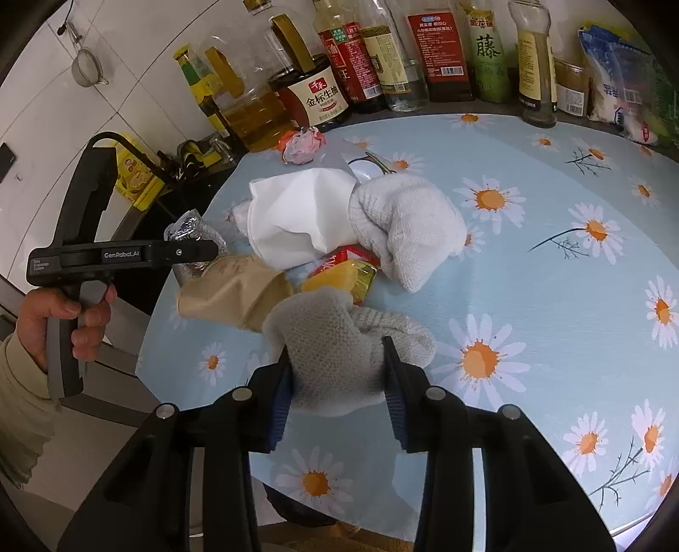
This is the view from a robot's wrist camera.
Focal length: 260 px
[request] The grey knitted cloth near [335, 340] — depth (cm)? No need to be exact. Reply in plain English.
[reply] The camera is separated from the grey knitted cloth near [335, 340] by 10 centimeters.
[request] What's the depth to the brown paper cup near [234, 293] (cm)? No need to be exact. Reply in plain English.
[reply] The z-distance from the camera to the brown paper cup near [234, 293] is 16 centimeters.
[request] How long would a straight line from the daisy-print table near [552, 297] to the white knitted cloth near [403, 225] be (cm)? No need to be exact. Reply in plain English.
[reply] The distance of the daisy-print table near [552, 297] from the white knitted cloth near [403, 225] is about 12 centimeters.
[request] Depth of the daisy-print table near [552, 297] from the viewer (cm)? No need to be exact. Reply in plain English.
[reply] From the lens, the daisy-print table near [552, 297] is about 13 centimeters away.
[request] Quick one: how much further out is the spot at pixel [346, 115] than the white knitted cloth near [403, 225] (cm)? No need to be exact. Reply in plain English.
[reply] From the camera, the spot at pixel [346, 115] is more distant than the white knitted cloth near [403, 225] by 19 centimeters.
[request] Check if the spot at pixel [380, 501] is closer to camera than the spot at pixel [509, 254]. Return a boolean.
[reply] true
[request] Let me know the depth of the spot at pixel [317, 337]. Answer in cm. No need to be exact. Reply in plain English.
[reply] In camera coordinates, the spot at pixel [317, 337] has a depth of 10 centimeters.
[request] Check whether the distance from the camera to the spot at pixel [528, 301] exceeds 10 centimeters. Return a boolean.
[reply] true
